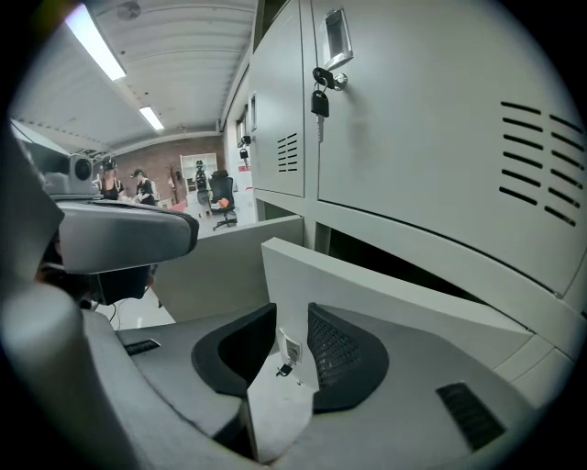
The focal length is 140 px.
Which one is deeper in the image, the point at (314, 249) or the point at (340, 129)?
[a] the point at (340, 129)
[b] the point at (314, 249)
b
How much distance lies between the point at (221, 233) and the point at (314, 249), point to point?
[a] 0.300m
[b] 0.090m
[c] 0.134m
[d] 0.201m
c
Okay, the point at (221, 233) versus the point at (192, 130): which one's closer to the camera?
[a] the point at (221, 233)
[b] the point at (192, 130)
a
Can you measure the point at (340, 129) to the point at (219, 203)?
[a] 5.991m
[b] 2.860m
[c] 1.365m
b
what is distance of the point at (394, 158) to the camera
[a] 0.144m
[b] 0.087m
b
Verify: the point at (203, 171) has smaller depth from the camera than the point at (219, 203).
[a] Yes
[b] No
b
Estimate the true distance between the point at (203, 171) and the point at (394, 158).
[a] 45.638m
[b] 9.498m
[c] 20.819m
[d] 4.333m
d
